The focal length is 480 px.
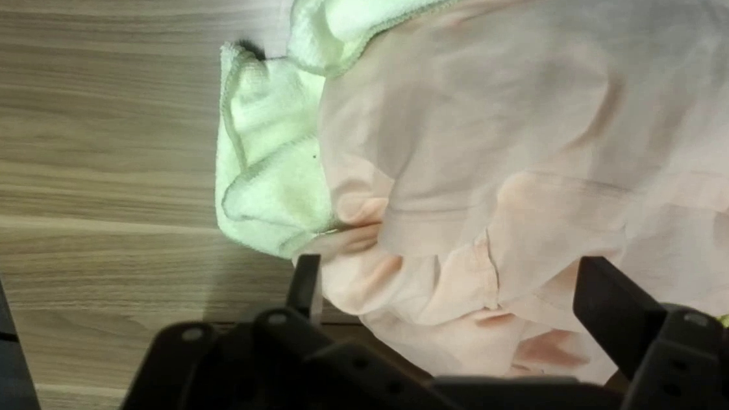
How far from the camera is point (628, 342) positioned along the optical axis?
131 millimetres

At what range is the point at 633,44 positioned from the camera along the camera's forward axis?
0.193 meters

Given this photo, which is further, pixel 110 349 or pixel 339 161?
pixel 110 349

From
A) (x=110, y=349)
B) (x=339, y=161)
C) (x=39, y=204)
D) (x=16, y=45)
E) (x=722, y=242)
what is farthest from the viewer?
(x=110, y=349)

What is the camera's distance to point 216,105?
32.1 centimetres

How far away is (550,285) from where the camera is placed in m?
0.234

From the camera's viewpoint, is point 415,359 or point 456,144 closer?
point 456,144

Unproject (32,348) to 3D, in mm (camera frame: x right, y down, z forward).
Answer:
(-291, 126, 414)

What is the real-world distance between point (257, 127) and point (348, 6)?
0.110 metres

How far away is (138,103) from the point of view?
0.326 metres

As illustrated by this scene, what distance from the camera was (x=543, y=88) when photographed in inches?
7.57

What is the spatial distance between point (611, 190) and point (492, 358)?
0.104 metres

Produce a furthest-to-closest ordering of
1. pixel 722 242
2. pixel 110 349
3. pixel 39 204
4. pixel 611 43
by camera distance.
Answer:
pixel 110 349 → pixel 39 204 → pixel 722 242 → pixel 611 43

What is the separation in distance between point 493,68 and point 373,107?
0.171 ft

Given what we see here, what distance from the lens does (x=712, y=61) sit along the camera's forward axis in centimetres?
20.0

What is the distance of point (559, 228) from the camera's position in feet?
0.712

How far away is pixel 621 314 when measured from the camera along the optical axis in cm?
13.4

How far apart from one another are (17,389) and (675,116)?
184.2cm

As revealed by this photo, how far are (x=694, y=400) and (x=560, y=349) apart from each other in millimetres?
182

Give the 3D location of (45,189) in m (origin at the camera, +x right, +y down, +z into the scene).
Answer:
(-0.241, -0.012, 0.357)

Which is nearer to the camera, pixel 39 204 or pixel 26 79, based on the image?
pixel 26 79

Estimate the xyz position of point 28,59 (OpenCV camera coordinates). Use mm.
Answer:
(-229, -99, 322)

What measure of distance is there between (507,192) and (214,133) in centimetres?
20.9
